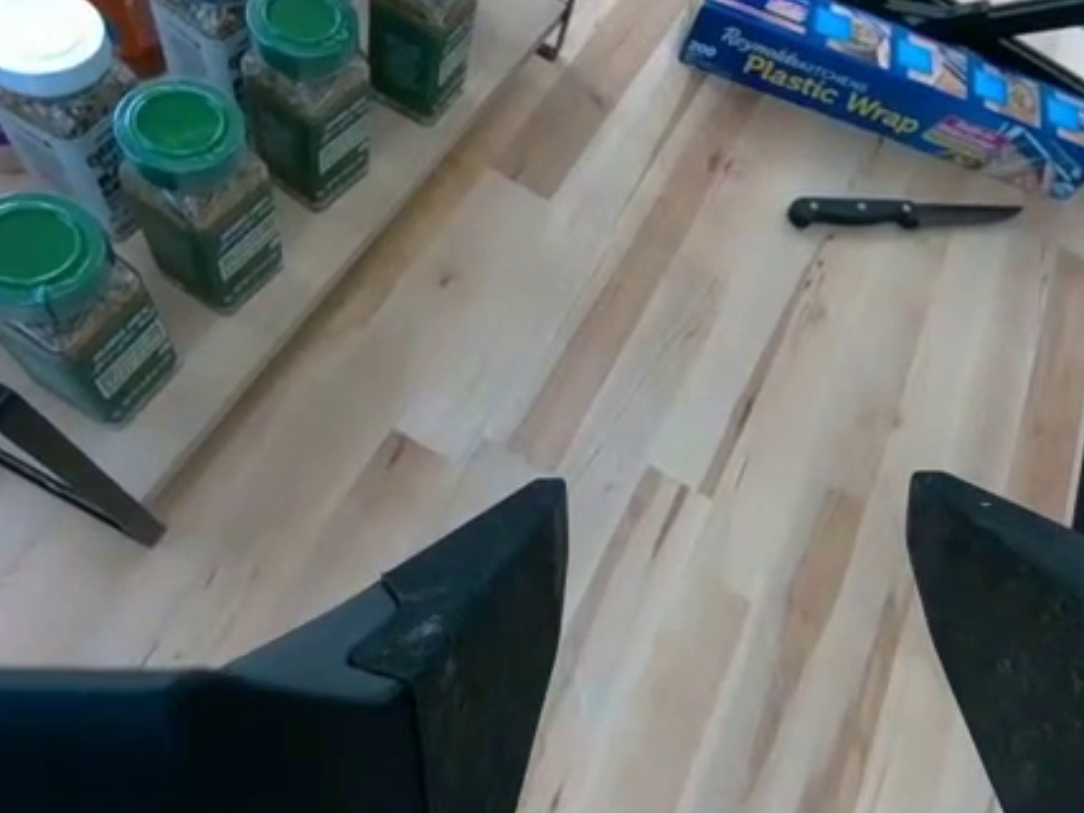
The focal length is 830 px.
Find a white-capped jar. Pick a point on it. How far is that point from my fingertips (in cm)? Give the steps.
Where the fingertips would meet: at (731, 511), depth ≈ 11.0 cm
White-capped jar: at (54, 82), depth ≈ 30.4 cm
Ahead = object depth − fingertip depth = 30.4 − 11.0 = 19.4 cm
Right of the fingertips ≈ -23.4 cm
Down from the fingertips ≈ -12.5 cm
Distance = √(ahead² + right² + down²) = √(19.4² + (-23.4)² + (-12.5)²) = 32.9 cm
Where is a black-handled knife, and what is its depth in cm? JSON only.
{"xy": [816, 209], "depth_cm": 58.3}
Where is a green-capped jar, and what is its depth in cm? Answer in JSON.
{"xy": [59, 298], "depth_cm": 26.9}
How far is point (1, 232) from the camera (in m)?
0.27
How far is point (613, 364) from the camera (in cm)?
49.4
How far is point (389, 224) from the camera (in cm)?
48.7
